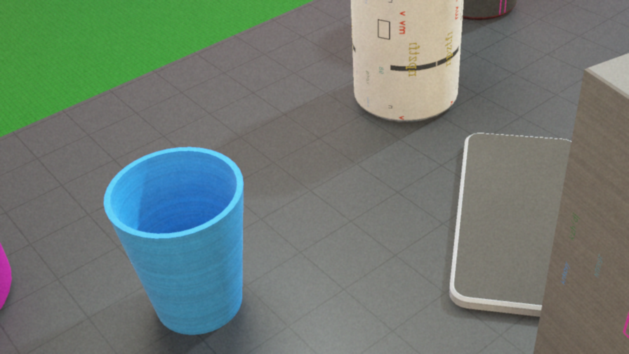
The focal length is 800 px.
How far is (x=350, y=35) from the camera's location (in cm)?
65.2

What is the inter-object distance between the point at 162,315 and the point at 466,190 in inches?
7.66

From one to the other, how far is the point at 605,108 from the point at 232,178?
18.8 cm

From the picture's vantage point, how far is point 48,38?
2074 millimetres

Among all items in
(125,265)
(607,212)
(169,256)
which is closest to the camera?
(607,212)

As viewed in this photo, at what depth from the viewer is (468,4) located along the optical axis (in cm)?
64.7

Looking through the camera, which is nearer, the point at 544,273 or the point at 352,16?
the point at 544,273

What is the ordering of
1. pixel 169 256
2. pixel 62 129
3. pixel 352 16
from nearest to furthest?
pixel 169 256, pixel 352 16, pixel 62 129

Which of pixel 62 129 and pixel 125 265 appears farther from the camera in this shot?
pixel 62 129

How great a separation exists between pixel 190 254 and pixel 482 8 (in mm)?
376

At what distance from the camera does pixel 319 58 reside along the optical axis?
0.627 meters

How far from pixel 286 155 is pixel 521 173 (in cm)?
15.3

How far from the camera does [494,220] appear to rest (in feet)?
1.517

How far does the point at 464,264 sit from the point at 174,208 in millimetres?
160

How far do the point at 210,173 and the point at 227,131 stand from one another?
0.148 m

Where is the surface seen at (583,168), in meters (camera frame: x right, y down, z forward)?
(0.103, -0.003, 0.306)

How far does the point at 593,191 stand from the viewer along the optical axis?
1.003 ft

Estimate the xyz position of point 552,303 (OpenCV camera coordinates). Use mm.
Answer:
(107, 57, 360)

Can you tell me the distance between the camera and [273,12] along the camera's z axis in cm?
210.4

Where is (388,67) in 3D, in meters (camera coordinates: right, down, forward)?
(0.049, -0.072, 0.525)

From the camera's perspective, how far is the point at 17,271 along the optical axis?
1.528ft

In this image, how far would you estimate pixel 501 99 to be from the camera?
1.867 feet
